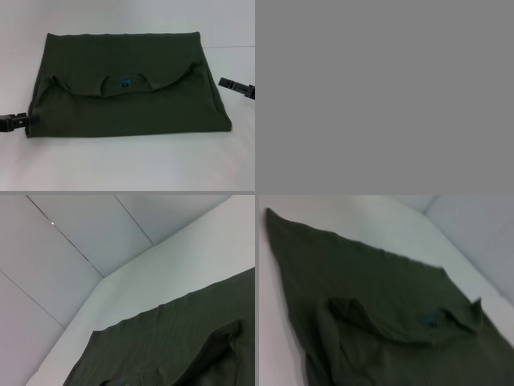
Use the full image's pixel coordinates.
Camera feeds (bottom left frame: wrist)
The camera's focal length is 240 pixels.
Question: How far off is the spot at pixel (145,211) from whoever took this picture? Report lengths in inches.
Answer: 38.8 in.

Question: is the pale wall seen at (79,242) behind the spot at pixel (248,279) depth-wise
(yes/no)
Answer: Yes.

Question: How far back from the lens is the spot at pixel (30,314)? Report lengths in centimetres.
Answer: 99.8 cm.

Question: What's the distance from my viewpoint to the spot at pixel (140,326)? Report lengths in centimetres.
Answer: 58.2 cm.

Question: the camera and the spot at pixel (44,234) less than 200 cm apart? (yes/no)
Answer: Yes.

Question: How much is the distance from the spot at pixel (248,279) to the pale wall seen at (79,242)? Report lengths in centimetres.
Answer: 95.7 cm.

